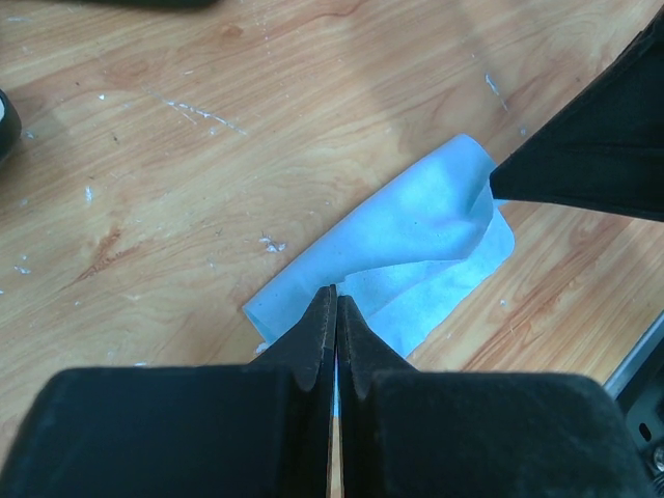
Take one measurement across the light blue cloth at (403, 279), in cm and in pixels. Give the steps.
Real size ≈ 6.8 cm
Opposite edges: (349, 215), (439, 322)
Size in pixels = √((439 − 349)² + (322 − 215)²) = 140 px
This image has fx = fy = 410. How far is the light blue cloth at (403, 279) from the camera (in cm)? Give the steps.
Depth = focal length × real size / size in pixels = 410 × 6.8 / 140 = 19.9 cm
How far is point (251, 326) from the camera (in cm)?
16.9
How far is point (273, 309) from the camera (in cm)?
16.8
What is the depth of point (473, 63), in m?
0.229
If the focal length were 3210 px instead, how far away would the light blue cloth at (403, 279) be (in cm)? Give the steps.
Depth = focal length × real size / size in pixels = 3210 × 6.8 / 140 = 155.9 cm
